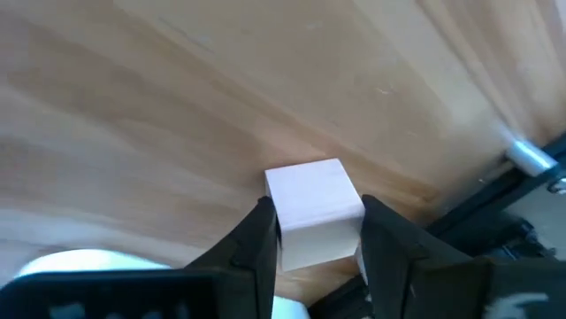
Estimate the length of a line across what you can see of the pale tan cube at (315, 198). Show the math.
Physical size ≈ 3.9 cm
Edge pixels: (309, 162), (327, 261)
Size in the image = sqrt((327 - 309)^2 + (261 - 162)^2) = 101 px
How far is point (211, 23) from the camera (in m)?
0.08
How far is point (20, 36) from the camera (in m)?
0.07
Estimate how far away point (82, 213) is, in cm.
11.5
